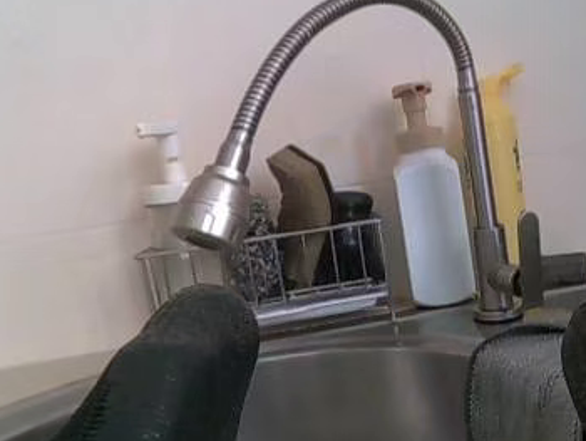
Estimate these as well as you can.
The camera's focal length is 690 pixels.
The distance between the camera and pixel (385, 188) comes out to 603 millimeters.
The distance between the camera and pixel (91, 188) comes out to 612 millimeters.
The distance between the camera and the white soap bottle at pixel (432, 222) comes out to 568 millimeters.
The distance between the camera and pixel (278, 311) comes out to 553 millimeters.
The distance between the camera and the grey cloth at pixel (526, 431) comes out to 392 millimeters.
